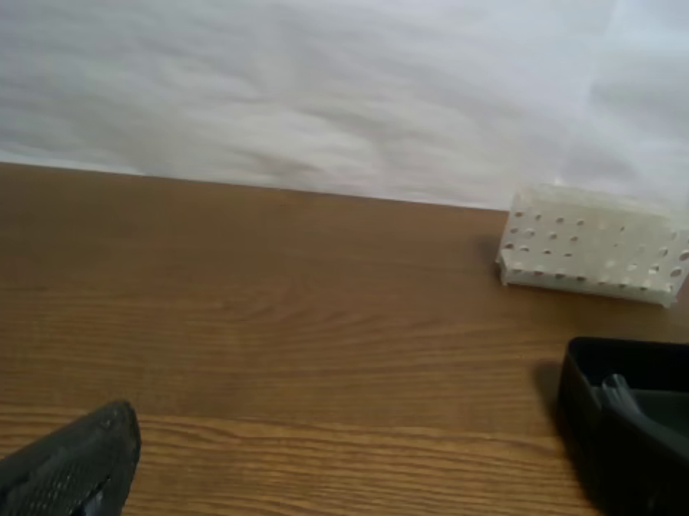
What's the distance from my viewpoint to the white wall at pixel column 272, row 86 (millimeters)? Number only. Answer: 570
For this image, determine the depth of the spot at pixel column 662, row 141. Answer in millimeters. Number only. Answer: 583
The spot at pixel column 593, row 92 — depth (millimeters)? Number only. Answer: 557
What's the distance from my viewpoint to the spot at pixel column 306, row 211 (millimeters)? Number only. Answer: 581
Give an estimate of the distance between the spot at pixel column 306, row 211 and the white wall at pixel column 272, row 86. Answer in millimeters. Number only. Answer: 157
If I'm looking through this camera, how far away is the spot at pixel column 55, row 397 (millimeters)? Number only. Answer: 311
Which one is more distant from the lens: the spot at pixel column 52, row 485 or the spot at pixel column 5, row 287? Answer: spot at pixel column 5, row 287
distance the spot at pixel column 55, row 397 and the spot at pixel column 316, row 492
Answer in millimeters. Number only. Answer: 185
